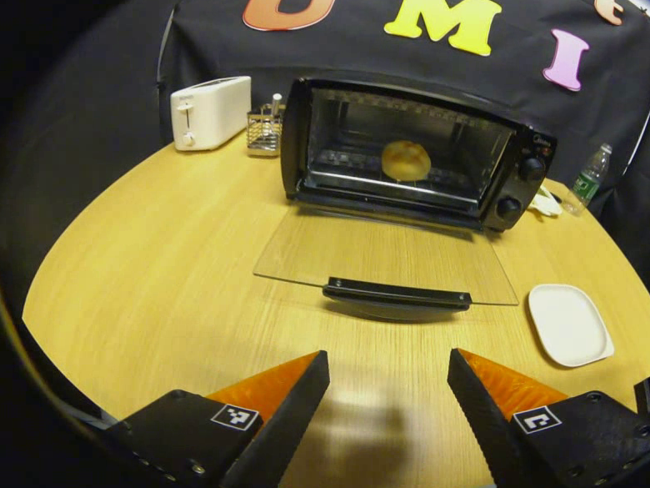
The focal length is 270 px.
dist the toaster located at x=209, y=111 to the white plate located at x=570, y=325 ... 28.0 in
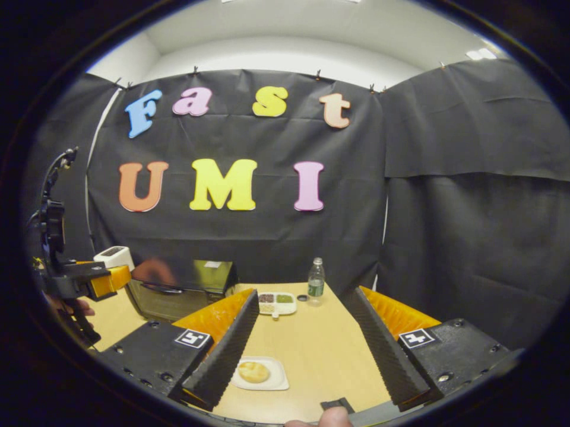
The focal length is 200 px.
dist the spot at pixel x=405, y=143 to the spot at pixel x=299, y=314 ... 45.2 in
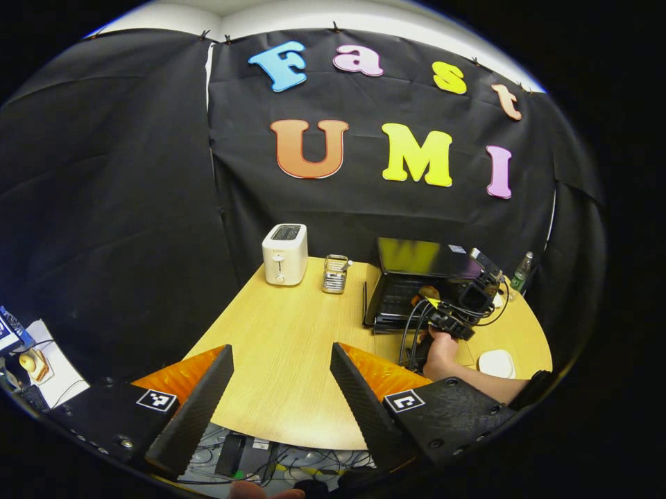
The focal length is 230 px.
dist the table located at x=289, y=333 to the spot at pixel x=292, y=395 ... 7.4 in
